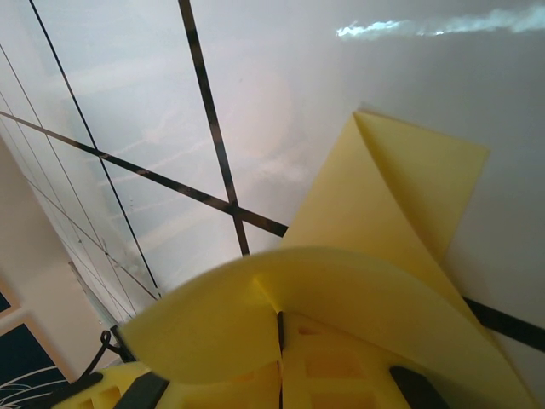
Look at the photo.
Question: What's the camera depth reading for the surface at 236,85? In mm, please.
Answer: 64 millimetres.

Question: What distance separates the surface at 106,208 from the camera? In mm, please.
Answer: 193 millimetres.

Question: the camera and the surface at 140,250 more than 310 millimetres apart? Reply YES or NO.
Answer: NO.

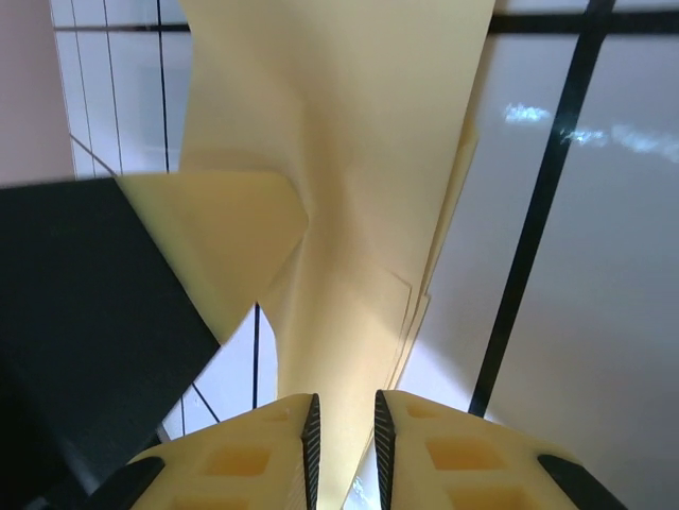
Question: What's the camera depth reading for the surface at 316,338? In mm, please.
Answer: 135 millimetres.

Question: What distance separates the surface at 559,256 from the camera? In mm, please.
Answer: 75 millimetres.

Question: the camera and the surface at 444,373 more than 200 millimetres apart? Reply YES or NO.
Answer: NO.

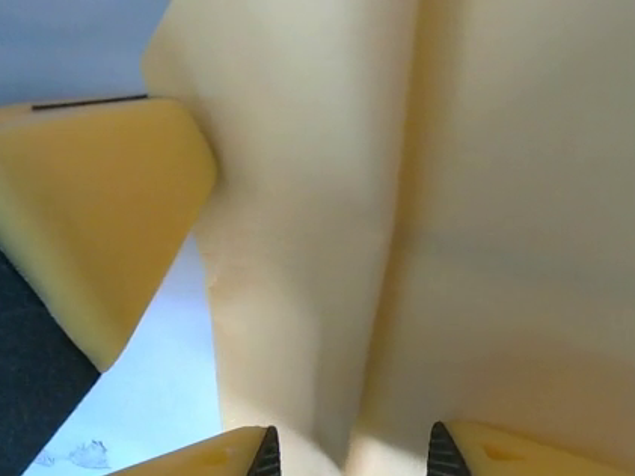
Question: What's the camera depth reading for the surface at 329,359? In mm, please.
Answer: 95 millimetres.

Question: What distance separates the surface at 418,107 from the camera? In mm, please.
Answer: 79 millimetres.

Question: the camera and the surface at 157,134 more than 40 millimetres apart? Reply YES or NO.
Answer: YES.

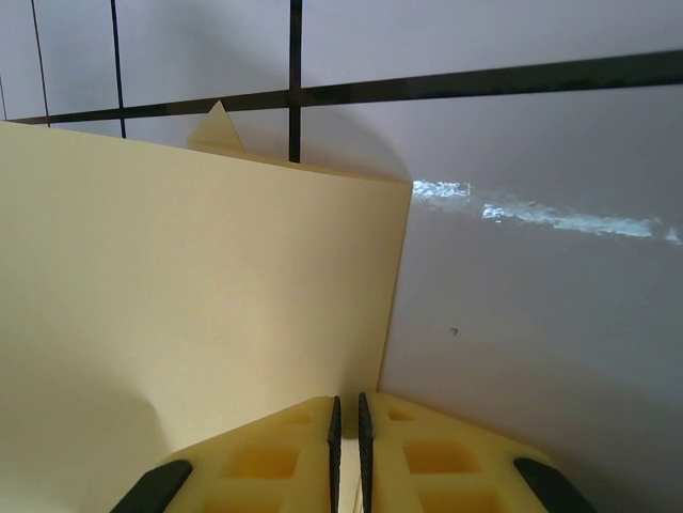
Question: What's the camera depth reading for the surface at 353,362? In mm, please.
Answer: 91 millimetres.

Question: What distance separates the surface at 304,444 from the camera? In mm, please.
Answer: 72 millimetres.

Question: the camera and the surface at 189,179 more than 200 millimetres apart? Reply YES or NO.
Answer: NO.

